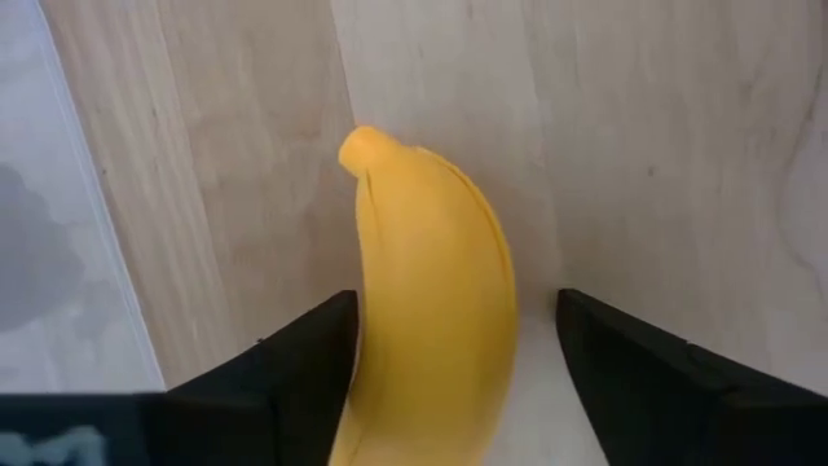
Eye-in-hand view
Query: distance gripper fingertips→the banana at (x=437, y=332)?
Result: 1.8 cm
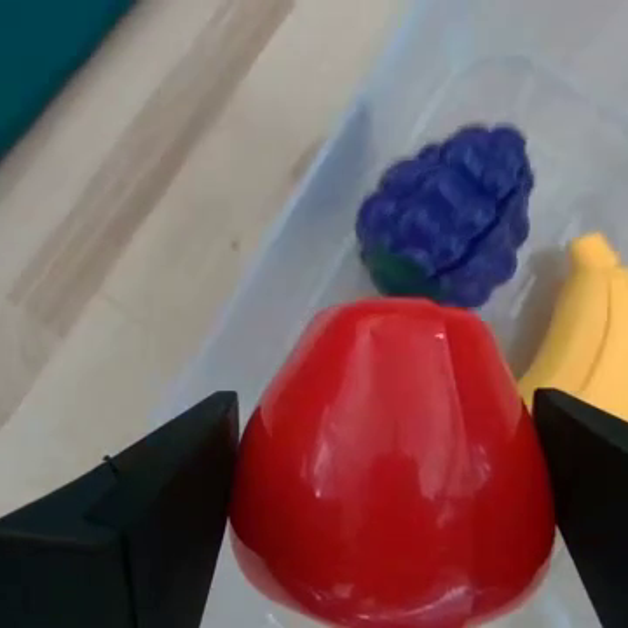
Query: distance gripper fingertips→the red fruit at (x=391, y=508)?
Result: 4.0 cm
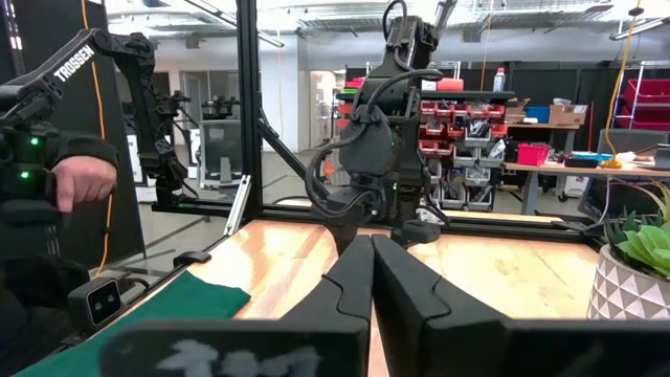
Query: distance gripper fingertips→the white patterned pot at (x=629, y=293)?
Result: 31.9 cm
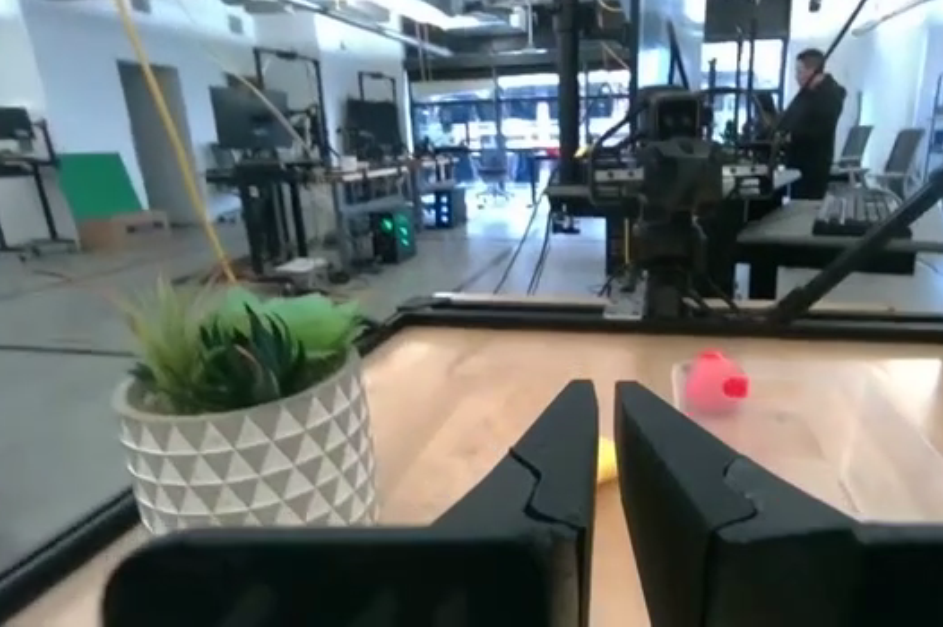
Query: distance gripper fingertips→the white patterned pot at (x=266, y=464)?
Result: 25.2 cm
